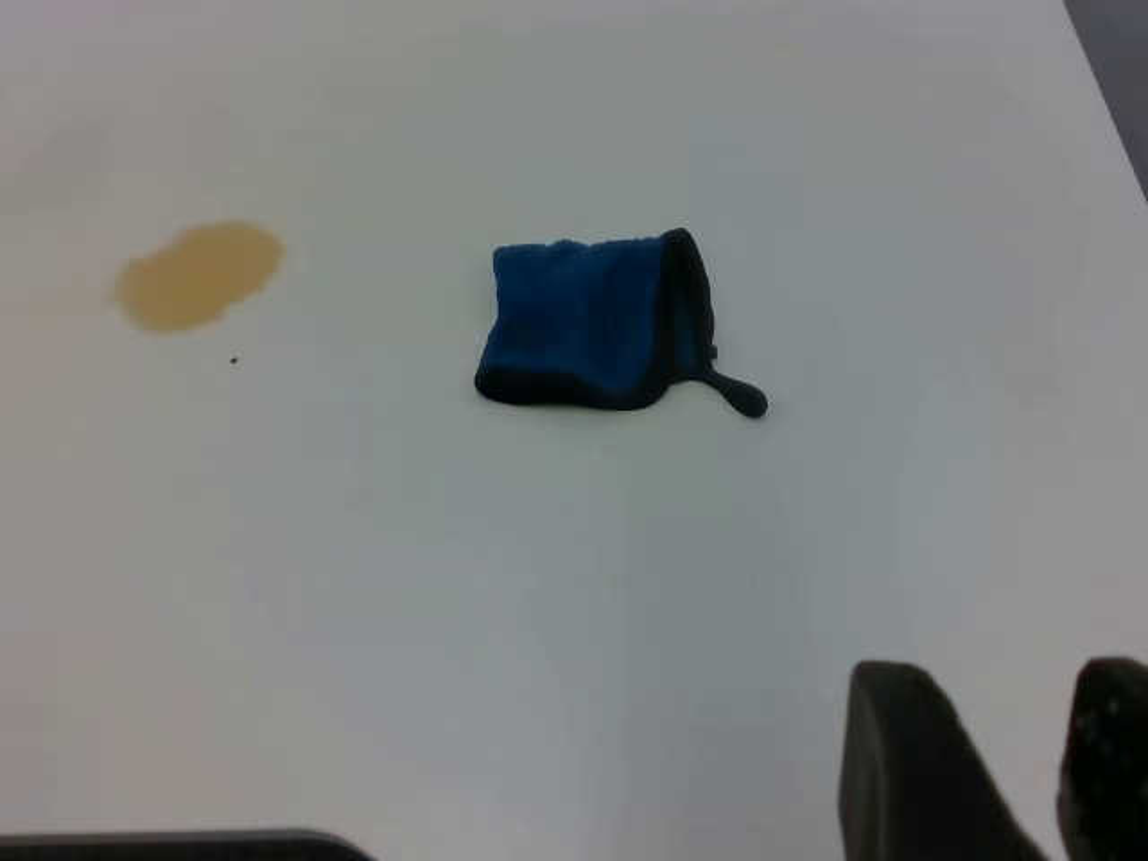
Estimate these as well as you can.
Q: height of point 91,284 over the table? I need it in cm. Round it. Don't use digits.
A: Zero centimetres.
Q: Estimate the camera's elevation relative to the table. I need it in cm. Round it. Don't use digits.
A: Forty-six centimetres.
